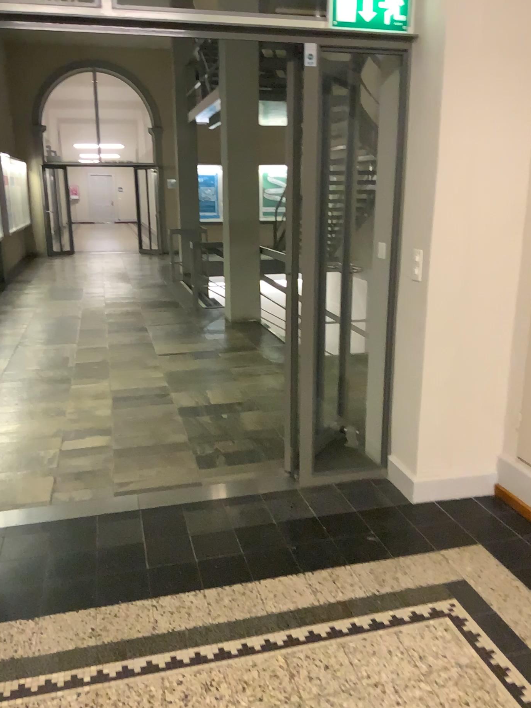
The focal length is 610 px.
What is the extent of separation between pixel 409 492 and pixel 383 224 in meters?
1.39

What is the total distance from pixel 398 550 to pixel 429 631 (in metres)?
0.49

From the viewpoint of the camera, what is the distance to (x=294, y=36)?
2.59 m

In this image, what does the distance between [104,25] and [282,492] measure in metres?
2.25

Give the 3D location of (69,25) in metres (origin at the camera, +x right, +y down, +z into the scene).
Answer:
(-0.79, -1.32, 2.45)

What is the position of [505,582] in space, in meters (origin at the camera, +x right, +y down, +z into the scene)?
(0.93, 0.89, 2.40)

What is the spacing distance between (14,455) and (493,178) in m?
2.96

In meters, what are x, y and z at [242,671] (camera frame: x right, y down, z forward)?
(-0.07, 1.01, 1.97)

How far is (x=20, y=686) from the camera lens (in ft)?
6.22

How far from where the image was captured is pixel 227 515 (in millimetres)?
2902

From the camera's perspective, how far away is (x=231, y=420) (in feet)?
13.5

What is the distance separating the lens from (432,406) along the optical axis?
293 centimetres

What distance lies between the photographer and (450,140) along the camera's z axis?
2.62 metres

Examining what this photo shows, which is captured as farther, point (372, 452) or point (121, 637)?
point (372, 452)

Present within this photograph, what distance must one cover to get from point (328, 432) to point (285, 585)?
1403 millimetres

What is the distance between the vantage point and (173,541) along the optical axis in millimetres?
2691

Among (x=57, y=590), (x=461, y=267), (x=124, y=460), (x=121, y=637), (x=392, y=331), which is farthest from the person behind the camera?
(x=124, y=460)

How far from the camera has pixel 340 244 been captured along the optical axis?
336 centimetres

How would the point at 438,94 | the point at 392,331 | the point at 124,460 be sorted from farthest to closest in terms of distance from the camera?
the point at 124,460 > the point at 392,331 > the point at 438,94

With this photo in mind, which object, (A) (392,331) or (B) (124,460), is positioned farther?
(B) (124,460)

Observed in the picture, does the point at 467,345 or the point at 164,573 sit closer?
the point at 164,573

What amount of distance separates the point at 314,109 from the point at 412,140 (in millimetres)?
535

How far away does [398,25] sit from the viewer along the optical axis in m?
2.61
